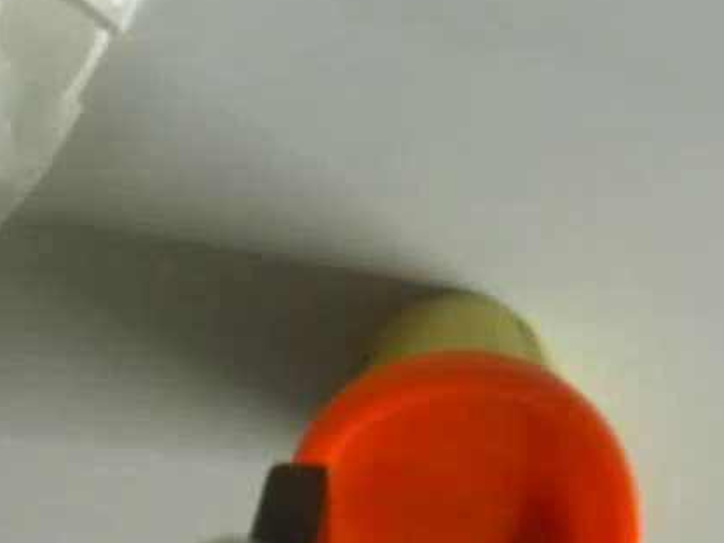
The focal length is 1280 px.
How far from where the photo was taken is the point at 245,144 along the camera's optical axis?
22.6 centimetres

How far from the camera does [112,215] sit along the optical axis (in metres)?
0.231

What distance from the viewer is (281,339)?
234mm

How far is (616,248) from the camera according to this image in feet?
0.755

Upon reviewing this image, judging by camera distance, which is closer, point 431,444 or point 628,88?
point 431,444

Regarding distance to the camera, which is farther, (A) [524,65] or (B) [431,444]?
(A) [524,65]

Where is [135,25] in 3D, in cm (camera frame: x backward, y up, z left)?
(-22.2, 4.2, 3.8)

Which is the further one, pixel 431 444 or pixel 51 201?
pixel 51 201

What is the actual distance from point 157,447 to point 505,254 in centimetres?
7.4

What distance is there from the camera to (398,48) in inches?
8.70

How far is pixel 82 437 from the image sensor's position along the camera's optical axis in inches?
9.43

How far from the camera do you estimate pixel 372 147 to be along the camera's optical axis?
225 mm

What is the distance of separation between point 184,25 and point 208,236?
3.7 cm

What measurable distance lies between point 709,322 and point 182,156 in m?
0.100

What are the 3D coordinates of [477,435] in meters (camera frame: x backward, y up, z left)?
(-0.178, -0.023, -0.016)

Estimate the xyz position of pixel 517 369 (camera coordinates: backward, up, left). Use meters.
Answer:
(-0.174, -0.013, -0.021)

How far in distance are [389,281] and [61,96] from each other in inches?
2.53

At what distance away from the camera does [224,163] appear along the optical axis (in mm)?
227

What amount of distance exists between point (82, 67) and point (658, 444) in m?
0.125

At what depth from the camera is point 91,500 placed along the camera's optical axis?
24.3 centimetres

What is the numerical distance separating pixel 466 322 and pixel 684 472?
60 mm
